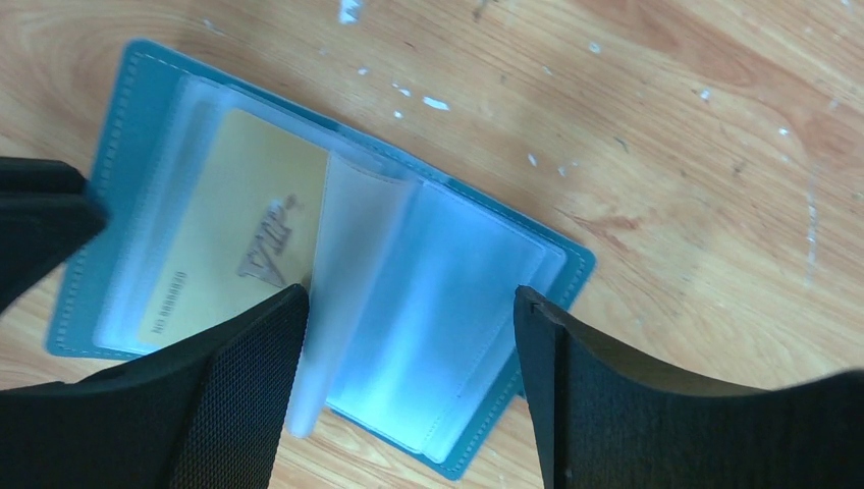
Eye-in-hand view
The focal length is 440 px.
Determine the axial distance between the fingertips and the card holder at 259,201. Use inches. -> 0.6 inches
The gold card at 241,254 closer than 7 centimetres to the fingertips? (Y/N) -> Y
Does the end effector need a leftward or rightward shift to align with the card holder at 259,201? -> Left
